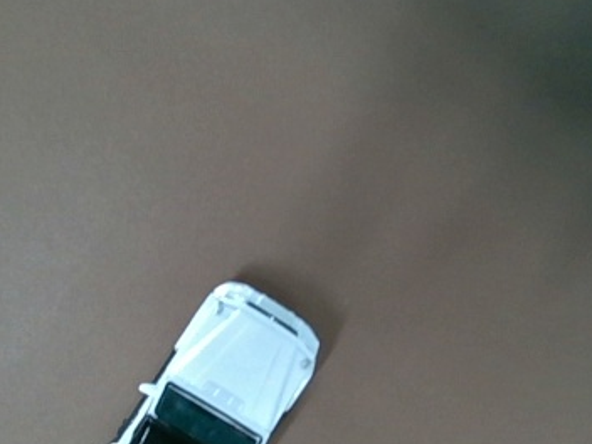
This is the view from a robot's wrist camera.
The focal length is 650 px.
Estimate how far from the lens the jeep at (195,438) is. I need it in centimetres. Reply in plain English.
The jeep at (195,438) sits 22.8 cm from the camera.
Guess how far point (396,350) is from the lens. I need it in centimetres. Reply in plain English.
In camera coordinates, point (396,350) has a depth of 27.4 cm.
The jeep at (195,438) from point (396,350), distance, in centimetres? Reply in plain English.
The direct distance between the jeep at (195,438) and point (396,350) works out to 9.4 cm.
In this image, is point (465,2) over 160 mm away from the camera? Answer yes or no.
yes
